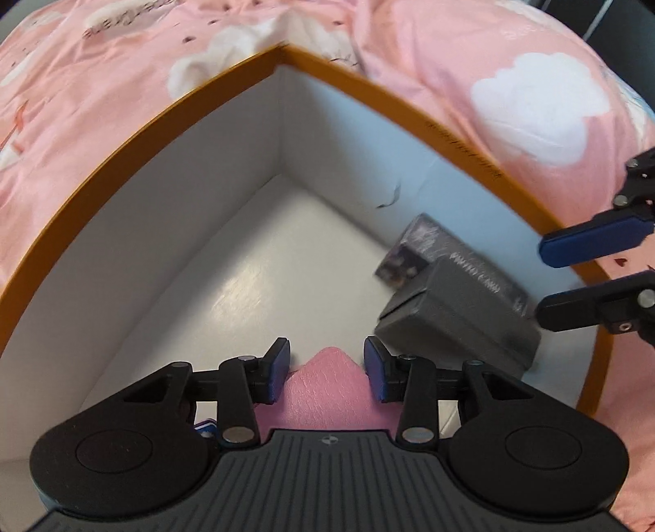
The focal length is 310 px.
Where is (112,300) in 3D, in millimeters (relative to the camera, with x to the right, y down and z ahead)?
(-128, 15, 150)

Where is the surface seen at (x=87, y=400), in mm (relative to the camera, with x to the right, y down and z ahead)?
(-176, 90, 159)

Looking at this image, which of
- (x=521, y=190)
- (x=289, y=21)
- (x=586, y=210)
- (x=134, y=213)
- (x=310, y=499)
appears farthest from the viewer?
(x=289, y=21)

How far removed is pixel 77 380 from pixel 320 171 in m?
0.220

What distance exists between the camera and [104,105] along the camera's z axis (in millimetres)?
186

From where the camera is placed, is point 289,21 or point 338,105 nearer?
point 338,105

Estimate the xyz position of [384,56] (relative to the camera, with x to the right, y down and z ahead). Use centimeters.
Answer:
(5.8, -23.5, 26.6)

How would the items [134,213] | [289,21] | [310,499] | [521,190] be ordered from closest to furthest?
[310,499] → [521,190] → [134,213] → [289,21]

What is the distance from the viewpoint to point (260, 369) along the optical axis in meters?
0.107

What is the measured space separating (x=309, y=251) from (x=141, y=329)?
0.129m

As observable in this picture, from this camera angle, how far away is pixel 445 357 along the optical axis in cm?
13.6

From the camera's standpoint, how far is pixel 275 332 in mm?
190

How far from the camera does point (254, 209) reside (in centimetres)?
21.4

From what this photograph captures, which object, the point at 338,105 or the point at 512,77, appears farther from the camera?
the point at 512,77

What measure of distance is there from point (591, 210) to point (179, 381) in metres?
0.311

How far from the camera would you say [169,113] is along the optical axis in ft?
0.364

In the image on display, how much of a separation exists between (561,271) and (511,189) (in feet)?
0.164

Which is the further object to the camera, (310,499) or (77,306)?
(77,306)

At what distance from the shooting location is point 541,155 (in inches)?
7.96

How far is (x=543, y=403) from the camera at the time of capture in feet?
0.204

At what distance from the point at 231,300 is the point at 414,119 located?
5.94 inches

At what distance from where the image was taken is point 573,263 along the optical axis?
0.103 m

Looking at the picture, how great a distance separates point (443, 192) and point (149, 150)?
0.466 ft
